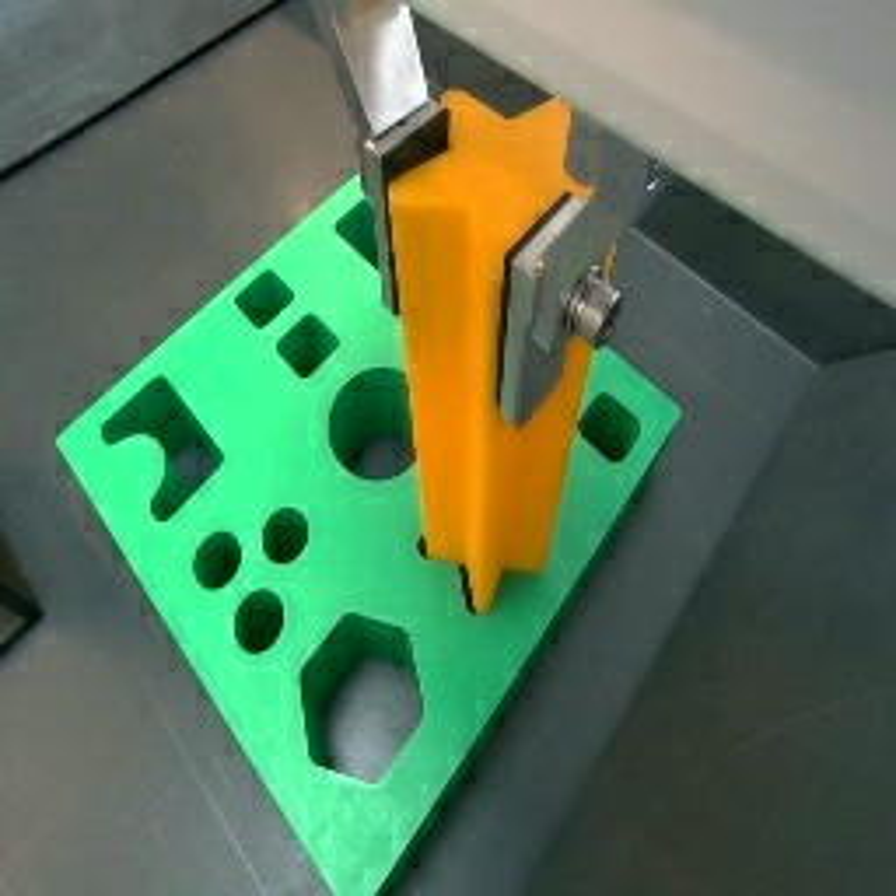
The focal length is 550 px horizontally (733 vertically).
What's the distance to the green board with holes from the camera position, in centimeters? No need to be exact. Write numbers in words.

Twenty-seven centimetres

